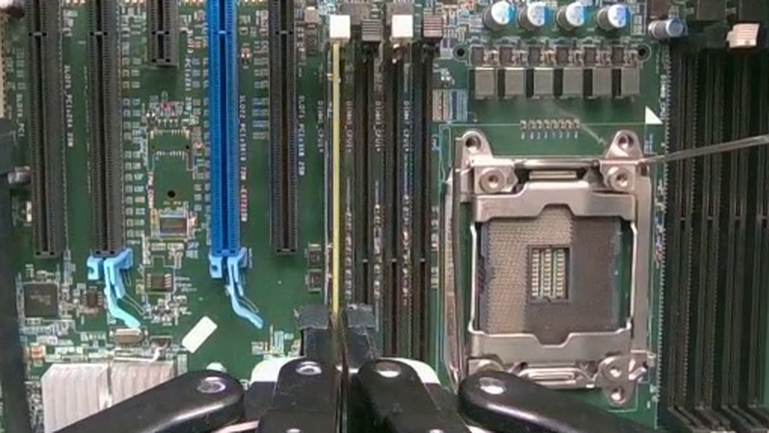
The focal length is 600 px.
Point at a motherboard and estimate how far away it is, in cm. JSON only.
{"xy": [288, 92], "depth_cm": 20.2}
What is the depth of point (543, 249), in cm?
21.4
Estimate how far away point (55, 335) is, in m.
0.212
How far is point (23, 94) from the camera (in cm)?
20.7
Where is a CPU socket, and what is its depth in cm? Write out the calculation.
Position in the image: (549, 234)
Edge pixels: (453, 269), (649, 269)
Size in the image = 649 − 453 = 196 px
True size ≈ 7.4 cm
Distance = focal length × true size ÷ size in the image = 600 × 7.4 ÷ 196 = 22.7 cm
